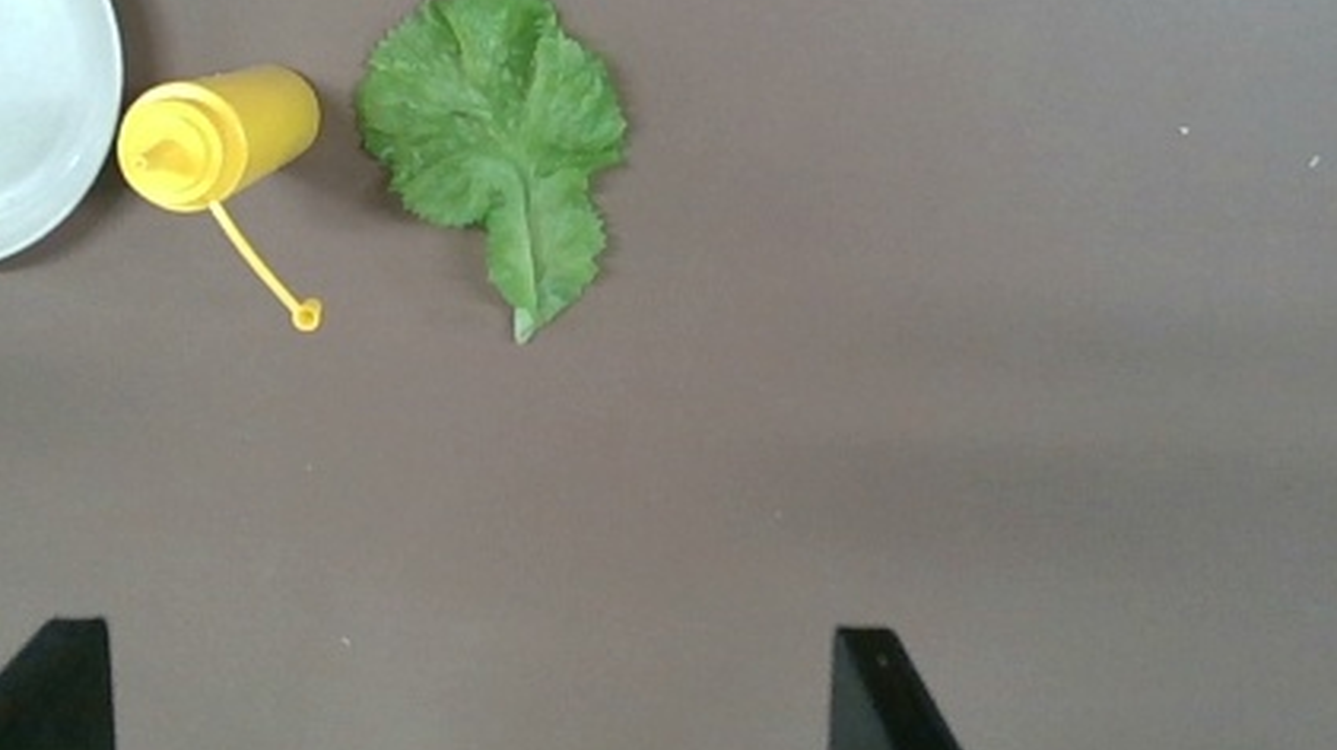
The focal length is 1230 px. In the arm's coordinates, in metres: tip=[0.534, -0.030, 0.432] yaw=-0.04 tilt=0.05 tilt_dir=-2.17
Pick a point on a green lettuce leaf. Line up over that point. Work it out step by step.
Green lettuce leaf: pixel (487, 115)
Where the gripper would land: (554, 197)
Error right in the image ≈ -0.031 m
Error up in the image ≈ 0.039 m
Image right, in the arm's axes = (cos(yaw), sin(yaw)) = (cos(-0.04), sin(-0.04)) = (0.999, -0.040)
Image up, in the arm's axes = (-sin(yaw), cos(yaw)) = (0.040, 0.999)
Move = error right · image right + error up · image up = -0.031 · (0.999, -0.040) + 0.039 · (0.040, 0.999) = (-0.029, 0.040) m
New position = tip + move = (0.534, -0.030) + (-0.029, 0.040) = (0.505, 0.010) m
Length of the move = √((-0.029)² + 0.040²) = 0.049 m
Lined up before moving (within 0.02 m)? 0.049 ≥ 0.02, so no
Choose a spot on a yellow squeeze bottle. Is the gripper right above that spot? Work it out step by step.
Yellow squeeze bottle: pixel (208, 138)
Where the gripper would land: (554, 197)
Error right in the image ≈ -0.119 m
Error up in the image ≈ 0.043 m
Image right, in the arm's axes = (cos(yaw), sin(yaw)) = (cos(-0.04), sin(-0.04)) = (0.999, -0.040)
Image up, in the arm's axes = (-sin(yaw), cos(yaw)) = (0.040, 0.999)
Move = error right · image right + error up · image up = -0.119 · (0.999, -0.040) + 0.043 · (0.040, 0.999) = (-0.117, 0.048) m
New position = tip + move = (0.534, -0.030) + (-0.117, 0.048) = (0.417, 0.018) m
Length of the move = √((-0.117)² + 0.048²) = 0.126 m
Lined up (within 0.02 m)? 0.126 ≥ 0.02, so no
